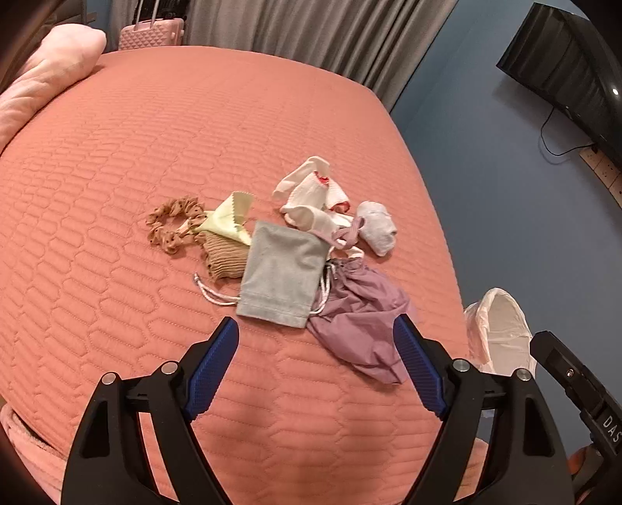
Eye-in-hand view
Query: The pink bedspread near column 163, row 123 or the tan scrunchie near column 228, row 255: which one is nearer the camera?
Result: tan scrunchie
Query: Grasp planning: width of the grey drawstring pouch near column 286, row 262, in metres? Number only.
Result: 0.071
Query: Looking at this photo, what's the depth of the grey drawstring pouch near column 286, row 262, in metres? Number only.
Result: 0.228
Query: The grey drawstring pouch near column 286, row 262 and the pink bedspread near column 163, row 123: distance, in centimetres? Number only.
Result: 37.9
